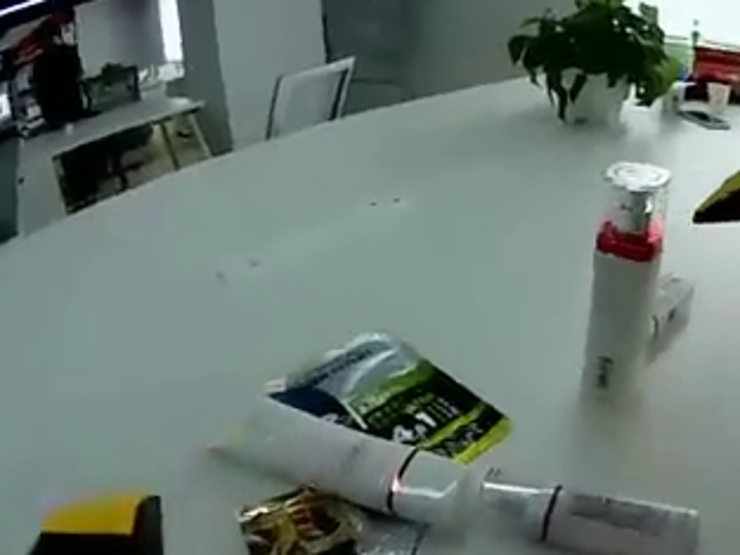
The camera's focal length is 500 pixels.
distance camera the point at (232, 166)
roughly 1011mm
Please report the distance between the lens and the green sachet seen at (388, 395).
roughly 359mm
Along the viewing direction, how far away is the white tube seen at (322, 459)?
roughly 290mm
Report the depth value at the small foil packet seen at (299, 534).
roughly 258mm
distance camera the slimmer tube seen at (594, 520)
roughly 214mm
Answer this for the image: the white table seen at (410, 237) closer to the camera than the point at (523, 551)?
nope
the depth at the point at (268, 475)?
roughly 315mm
